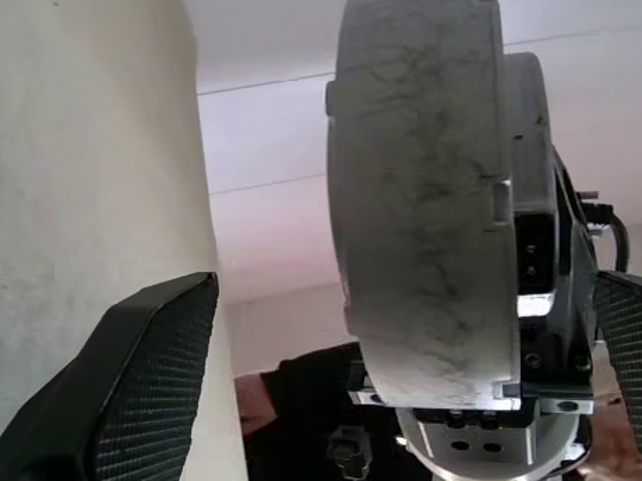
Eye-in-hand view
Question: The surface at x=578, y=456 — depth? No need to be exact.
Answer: About 0.20 m from the camera.

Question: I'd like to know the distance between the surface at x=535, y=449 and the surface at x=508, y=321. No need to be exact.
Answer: Somewhere around 0.11 m.

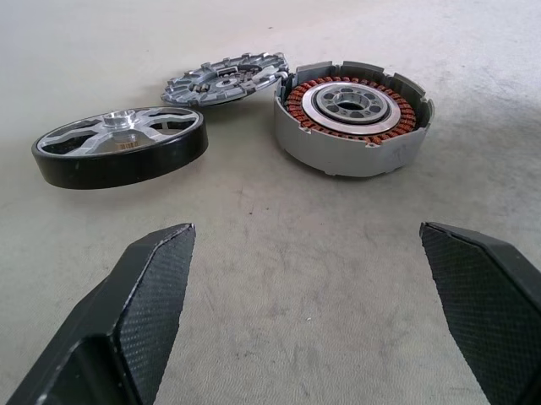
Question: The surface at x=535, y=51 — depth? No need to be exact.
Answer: About 0.31 m from the camera.

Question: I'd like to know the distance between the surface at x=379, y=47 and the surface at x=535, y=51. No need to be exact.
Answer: Somewhere around 0.15 m.

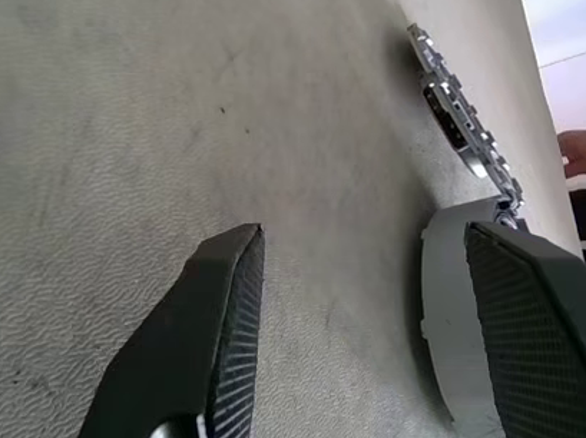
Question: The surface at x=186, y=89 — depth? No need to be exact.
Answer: About 0.12 m from the camera.

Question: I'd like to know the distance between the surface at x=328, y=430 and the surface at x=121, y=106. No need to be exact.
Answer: Somewhere around 0.09 m.

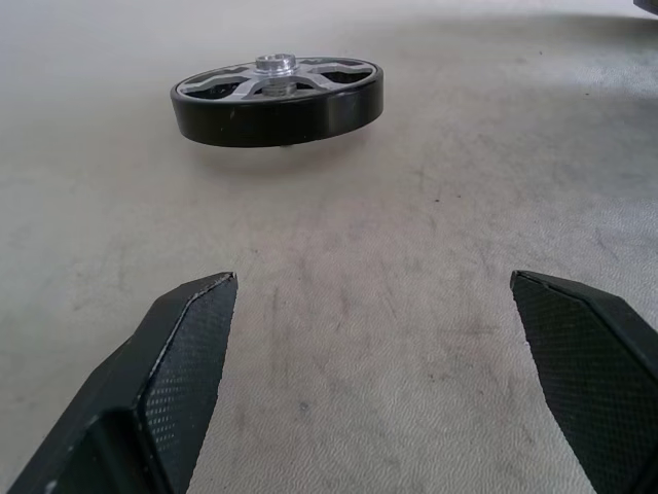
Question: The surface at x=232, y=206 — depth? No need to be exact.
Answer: About 0.15 m from the camera.

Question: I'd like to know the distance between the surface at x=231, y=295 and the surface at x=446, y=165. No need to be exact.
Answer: Somewhere around 0.11 m.

